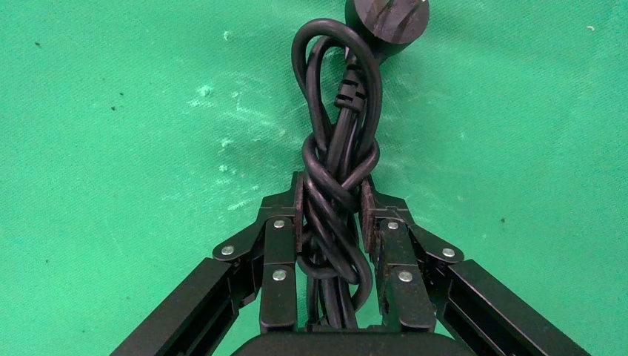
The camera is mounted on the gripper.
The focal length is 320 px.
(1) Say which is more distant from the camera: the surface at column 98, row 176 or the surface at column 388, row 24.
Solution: surface at column 98, row 176
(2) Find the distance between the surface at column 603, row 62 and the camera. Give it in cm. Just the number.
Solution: 17.0
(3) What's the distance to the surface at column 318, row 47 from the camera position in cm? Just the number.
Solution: 13.7
